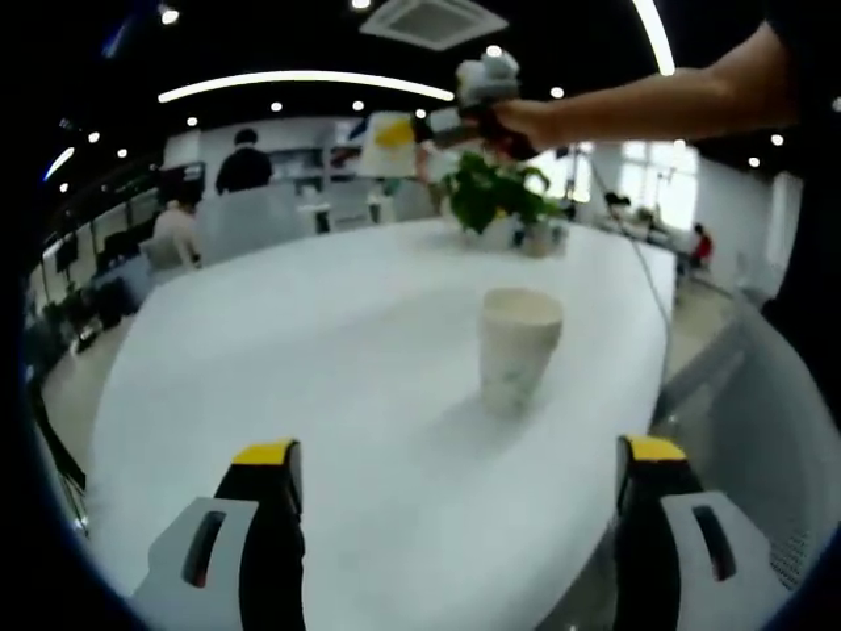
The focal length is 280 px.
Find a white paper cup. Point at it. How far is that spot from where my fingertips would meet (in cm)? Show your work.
Where the fingertips would meet: pixel (443, 431), depth ≈ 12.4 cm
White paper cup: pixel (521, 318), depth ≈ 20.7 cm
Ahead = object depth − fingertip depth = 20.7 − 12.4 = 8.3 cm
Right of the fingertips ≈ 5.7 cm
Down from the fingertips ≈ -5.4 cm
Total distance = √(ahead² + right² + down²) = √(8.3² + 5.7² + (-5.4)²) = 11.4 cm
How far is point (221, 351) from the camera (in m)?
0.314
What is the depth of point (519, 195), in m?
0.723
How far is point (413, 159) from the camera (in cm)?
30.1
